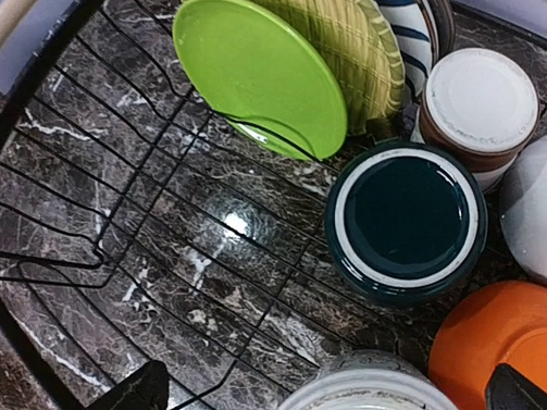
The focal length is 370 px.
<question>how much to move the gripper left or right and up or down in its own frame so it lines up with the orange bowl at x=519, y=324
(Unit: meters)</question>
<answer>0.107 to the right, 0.054 down</answer>
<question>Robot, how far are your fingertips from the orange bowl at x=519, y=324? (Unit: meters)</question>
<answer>0.141</answer>
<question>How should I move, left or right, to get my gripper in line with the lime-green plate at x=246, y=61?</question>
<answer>left</answer>
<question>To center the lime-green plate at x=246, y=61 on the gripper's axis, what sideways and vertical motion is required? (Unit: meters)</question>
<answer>0.057 to the left, 0.070 up</answer>
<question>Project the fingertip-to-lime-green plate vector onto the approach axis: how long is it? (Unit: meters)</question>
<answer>0.200</answer>
